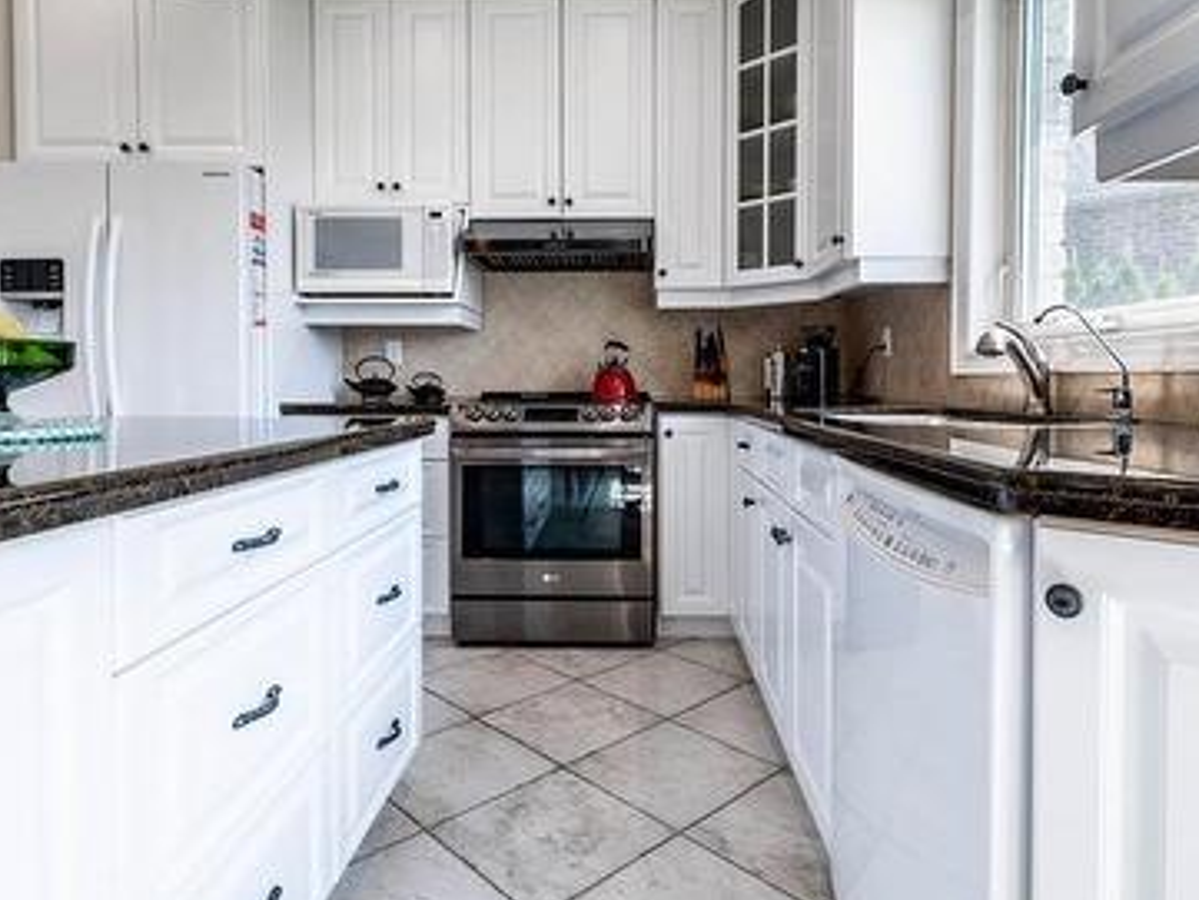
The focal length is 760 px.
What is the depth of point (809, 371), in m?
3.04
